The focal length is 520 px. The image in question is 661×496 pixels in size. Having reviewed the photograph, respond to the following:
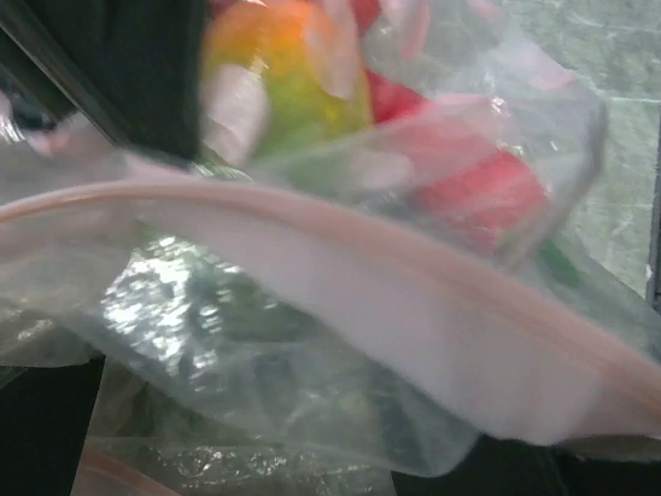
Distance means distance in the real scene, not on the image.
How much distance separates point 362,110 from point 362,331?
69 mm

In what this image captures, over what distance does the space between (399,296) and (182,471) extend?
83 mm

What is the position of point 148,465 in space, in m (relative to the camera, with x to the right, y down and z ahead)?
(-0.050, 0.060, 0.135)

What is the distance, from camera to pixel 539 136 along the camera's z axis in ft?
0.657

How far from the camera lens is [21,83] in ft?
0.381

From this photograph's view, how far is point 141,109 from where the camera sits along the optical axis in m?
0.108

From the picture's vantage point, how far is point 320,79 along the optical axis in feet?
0.437

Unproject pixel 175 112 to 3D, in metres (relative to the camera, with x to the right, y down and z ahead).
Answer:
(-0.034, -0.030, 0.113)

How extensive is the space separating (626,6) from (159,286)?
26.2 cm

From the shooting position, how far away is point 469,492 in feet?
0.267

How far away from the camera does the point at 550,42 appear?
0.245 metres

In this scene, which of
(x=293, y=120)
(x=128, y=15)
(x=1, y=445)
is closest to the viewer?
(x=1, y=445)

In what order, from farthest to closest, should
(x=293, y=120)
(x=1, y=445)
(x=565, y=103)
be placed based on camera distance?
(x=565, y=103) > (x=293, y=120) > (x=1, y=445)

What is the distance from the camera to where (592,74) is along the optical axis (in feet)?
0.771

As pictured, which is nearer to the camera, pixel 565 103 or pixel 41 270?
pixel 41 270

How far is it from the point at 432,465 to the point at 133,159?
87 millimetres

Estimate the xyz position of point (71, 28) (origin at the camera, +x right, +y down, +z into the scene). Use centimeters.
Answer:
(-4.9, -4.2, 9.4)

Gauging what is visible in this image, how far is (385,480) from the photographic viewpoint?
0.140 meters

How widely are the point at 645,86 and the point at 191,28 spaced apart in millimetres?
198

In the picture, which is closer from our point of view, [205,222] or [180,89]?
[205,222]

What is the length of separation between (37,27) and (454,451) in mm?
105

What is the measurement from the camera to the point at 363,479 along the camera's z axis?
0.456ft
